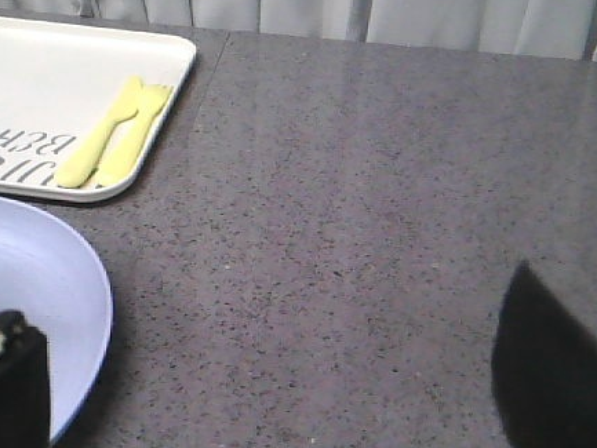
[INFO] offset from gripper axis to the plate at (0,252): left 15.2 cm; down 11.6 cm
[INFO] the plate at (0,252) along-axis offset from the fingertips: 25.7 cm
